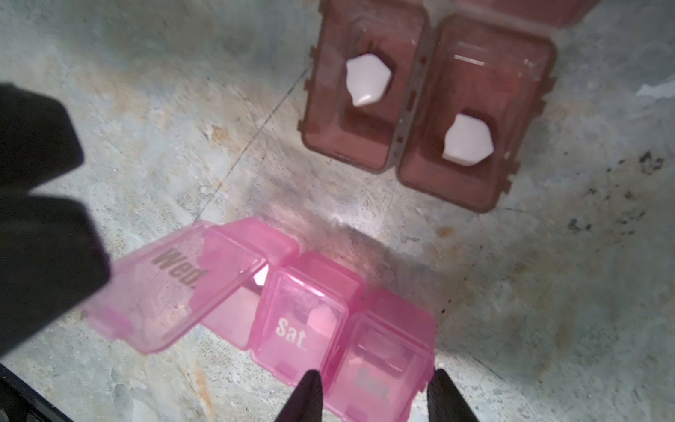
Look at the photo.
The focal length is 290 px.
please estimate depth for the surface at x=480, y=412
Report lengths in centimeters. Leave out the unit. 10.3
From where the camera sits, does the surface at x=176, y=395 lie nearer than the surface at x=249, y=54? Write 1 for yes and 0 for no. 0
What's the depth to the surface at x=111, y=62? Report lengths in centimeters. Leave out the unit. 13.4
If I drew a straight line from the surface at x=111, y=62 to the surface at x=437, y=270, how long would it be? Report lengths in centimeters. Leave out the unit. 15.5
At what distance from the camera does the surface at x=472, y=301 appear? Report lengths in centimeters. Leave out the unit. 9.6
The surface at x=487, y=405 is how far from the camera? Report lengths in centimeters. Leave out the unit. 10.1
From the camera, how far is the surface at x=437, y=270? Report lengths in centimeters. Leave out the unit. 9.9
